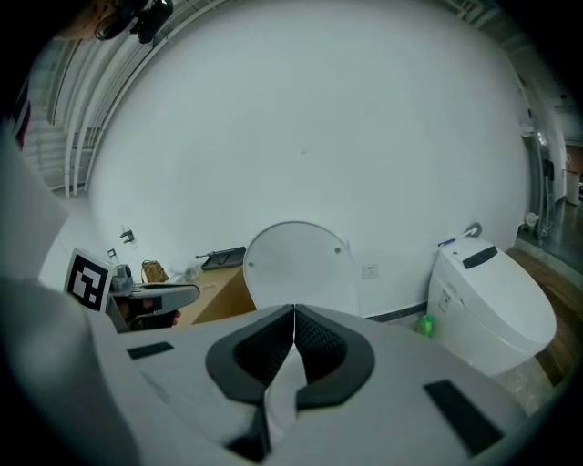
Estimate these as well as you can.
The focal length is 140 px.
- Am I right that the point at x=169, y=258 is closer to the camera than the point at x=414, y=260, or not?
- No.
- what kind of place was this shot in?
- It's an indoor room with a plain white wall and exposed pipes up near the ceiling.
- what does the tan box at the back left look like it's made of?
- It looks like cardboard.
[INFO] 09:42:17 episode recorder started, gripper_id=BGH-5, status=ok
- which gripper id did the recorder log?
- The log gives the gripper id as BGH-5.
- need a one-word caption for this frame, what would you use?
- Bathroom
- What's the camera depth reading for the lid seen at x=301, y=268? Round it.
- Approximately 41 cm.
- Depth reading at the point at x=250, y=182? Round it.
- The camera is 58 cm from the point at x=250, y=182.
